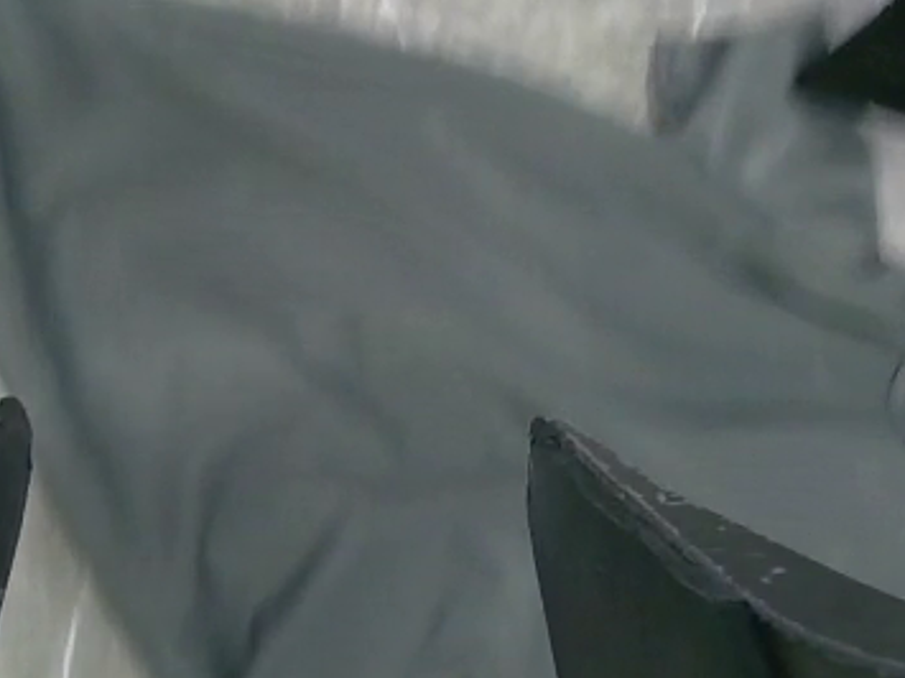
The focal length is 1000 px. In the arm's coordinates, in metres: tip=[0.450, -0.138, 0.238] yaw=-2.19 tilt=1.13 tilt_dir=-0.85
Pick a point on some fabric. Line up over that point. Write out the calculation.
Fabric: pixel (281, 271)
Spot straight below the gripper: (28, 476)
Gap right in the image: about 0.092 m
Gap up in the image: about 0.083 m
Image right, in the arm's axes = (cos(yaw), sin(yaw)) = (cos(-2.19), sin(-2.19)) = (-0.580, -0.814)
Image up, in the arm's axes = (-sin(yaw), cos(yaw)) = (0.814, -0.580)
Move = gap right * image right + gap up * image up = 0.092 * (-0.580, -0.814) + 0.083 * (0.814, -0.580) = (0.014, -0.123) m
Goal = tip + move = (0.450, -0.138) + (0.014, -0.123) = (0.464, -0.261) m
Distance to move = sqrt(0.014^2 + (-0.123)^2) = 0.124 m
Already lined up (within 0.02 m)? 0.124 >= 0.02, so no
